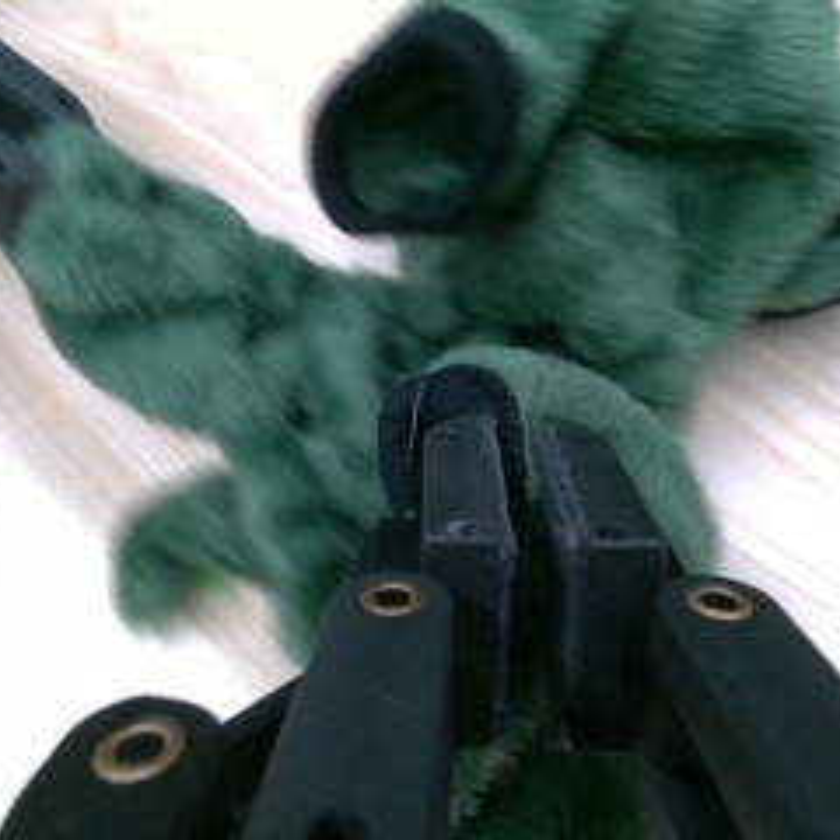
Q1. How wide does the black cuff at <442, 43> measure? A rough figure will do.
A1. 29 millimetres or so.

